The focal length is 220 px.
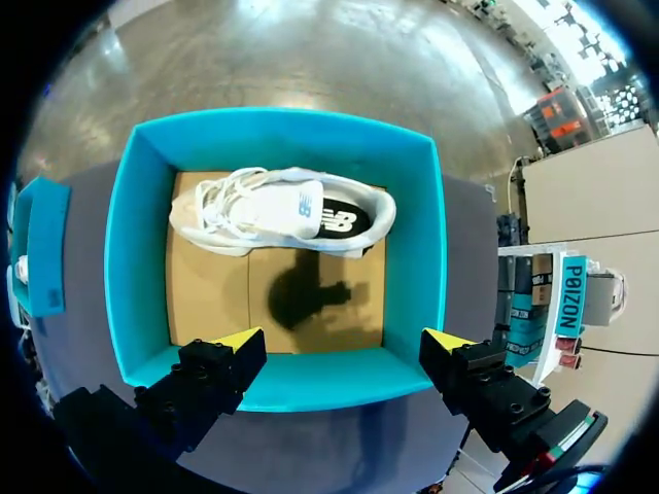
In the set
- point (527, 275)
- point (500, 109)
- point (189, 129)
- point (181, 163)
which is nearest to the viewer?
point (189, 129)

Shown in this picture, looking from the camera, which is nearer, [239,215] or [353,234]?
[239,215]

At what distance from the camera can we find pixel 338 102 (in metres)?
1.19

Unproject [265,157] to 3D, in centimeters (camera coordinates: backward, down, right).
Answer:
(-25.9, -12.8, -10.6)

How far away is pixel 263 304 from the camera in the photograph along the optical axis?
11.41 inches

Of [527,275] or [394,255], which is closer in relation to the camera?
[394,255]

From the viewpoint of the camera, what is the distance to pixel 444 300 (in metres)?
0.21

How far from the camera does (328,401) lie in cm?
17.9

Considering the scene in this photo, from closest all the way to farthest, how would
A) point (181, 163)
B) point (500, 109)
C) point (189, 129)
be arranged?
point (189, 129)
point (181, 163)
point (500, 109)

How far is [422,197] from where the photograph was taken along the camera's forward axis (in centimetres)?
24.7

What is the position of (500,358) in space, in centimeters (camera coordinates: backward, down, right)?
(-6.5, 4.4, 6.5)

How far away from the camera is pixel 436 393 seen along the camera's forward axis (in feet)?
1.21

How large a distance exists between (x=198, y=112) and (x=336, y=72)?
5.278 feet

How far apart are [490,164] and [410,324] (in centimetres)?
205.0

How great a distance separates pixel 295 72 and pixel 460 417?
2005 millimetres

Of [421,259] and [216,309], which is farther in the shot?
[216,309]

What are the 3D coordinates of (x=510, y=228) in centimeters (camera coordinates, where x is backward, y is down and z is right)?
(-111.1, -15.8, 108.9)

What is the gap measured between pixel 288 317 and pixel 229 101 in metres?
1.44

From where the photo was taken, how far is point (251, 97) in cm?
103.9

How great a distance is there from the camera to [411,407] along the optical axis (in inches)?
13.82

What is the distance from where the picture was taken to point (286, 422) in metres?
0.29

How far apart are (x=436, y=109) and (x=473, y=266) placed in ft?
5.58

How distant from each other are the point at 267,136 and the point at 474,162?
1.87 m
